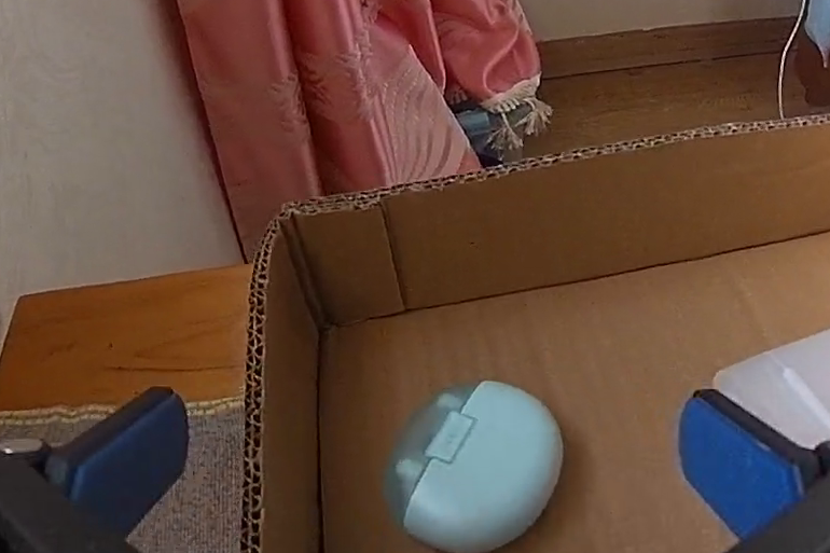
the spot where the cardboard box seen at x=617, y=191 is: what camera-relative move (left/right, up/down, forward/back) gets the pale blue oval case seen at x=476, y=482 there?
right by 5.4cm / up by 8.7cm / forward by 6.0cm
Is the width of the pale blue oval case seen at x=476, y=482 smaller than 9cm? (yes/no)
yes
